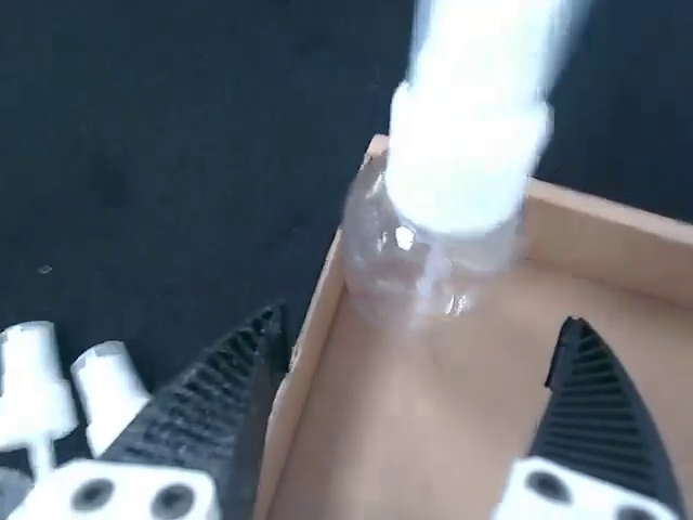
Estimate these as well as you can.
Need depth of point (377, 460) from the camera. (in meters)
0.182 meters.
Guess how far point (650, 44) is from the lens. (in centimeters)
21.0 centimeters.
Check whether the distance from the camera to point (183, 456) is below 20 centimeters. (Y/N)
Y.
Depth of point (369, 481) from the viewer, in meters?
0.181 meters.
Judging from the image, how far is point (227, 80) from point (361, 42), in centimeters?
6.0 centimeters.
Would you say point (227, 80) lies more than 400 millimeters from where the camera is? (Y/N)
N.
